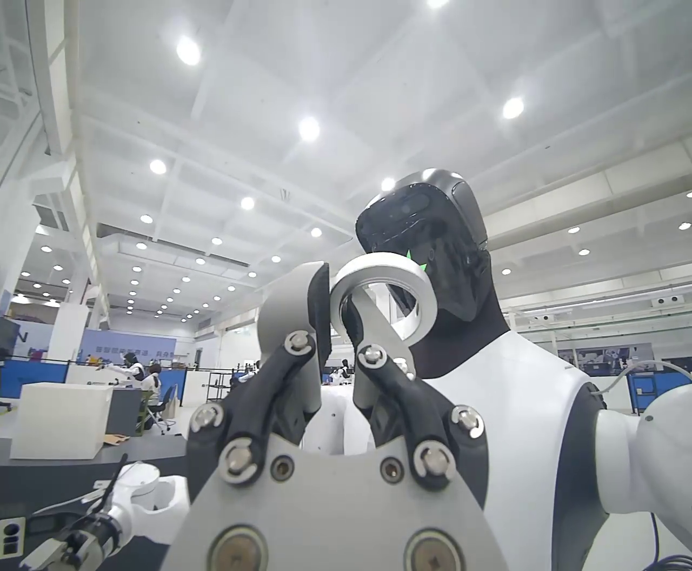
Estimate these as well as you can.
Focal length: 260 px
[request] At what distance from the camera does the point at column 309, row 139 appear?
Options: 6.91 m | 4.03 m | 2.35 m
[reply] 4.03 m
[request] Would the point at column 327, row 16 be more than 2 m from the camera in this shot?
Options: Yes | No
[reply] Yes
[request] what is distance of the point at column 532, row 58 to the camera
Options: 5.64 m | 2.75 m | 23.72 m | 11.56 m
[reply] 2.75 m
